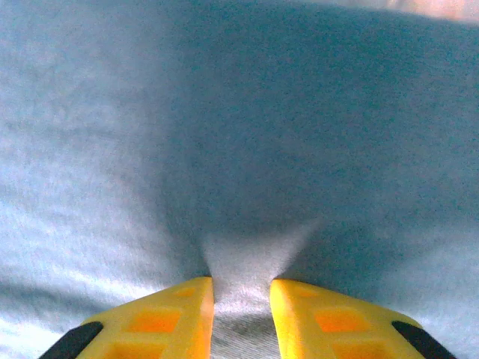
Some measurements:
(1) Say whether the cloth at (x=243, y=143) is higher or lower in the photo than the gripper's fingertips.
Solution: higher
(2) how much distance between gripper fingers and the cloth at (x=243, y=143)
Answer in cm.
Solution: about 5.0cm
